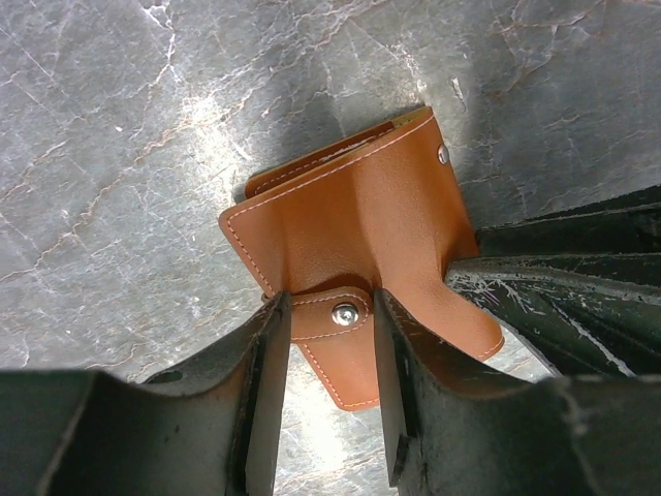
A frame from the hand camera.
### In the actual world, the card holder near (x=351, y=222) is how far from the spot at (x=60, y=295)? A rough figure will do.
Around 12 centimetres.

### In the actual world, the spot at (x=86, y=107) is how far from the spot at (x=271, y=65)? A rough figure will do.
Around 6 centimetres.

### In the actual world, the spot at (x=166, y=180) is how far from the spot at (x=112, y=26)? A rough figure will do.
Around 5 centimetres.

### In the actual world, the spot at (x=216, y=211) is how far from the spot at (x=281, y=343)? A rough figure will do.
Around 6 centimetres.

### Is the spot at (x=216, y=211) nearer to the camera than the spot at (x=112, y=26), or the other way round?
The spot at (x=112, y=26).

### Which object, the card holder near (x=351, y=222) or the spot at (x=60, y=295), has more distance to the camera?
The spot at (x=60, y=295).

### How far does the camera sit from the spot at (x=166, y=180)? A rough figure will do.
Around 15 centimetres.

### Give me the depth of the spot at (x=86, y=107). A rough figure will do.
Around 13 centimetres.

